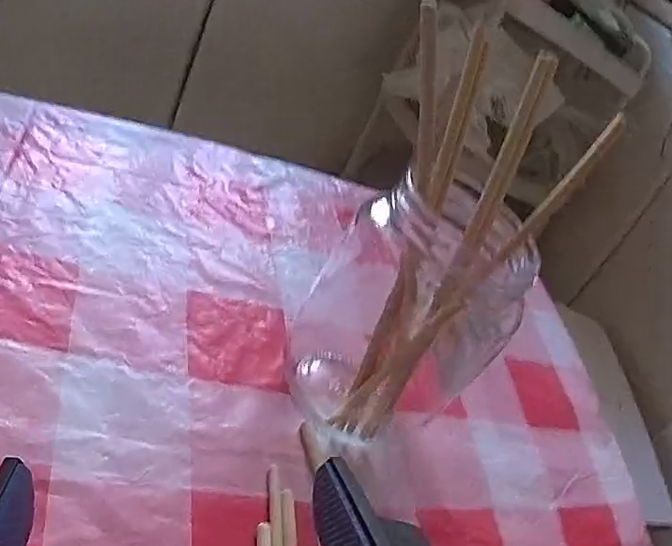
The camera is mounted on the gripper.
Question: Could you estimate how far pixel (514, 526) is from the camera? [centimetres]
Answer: 28.5 cm

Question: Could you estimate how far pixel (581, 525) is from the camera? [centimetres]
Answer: 31.0 cm

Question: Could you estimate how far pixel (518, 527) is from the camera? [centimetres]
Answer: 28.6 cm

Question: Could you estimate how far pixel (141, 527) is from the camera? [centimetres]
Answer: 19.1 cm

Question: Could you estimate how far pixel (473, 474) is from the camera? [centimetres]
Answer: 29.8 cm

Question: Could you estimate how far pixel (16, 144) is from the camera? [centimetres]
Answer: 30.9 cm

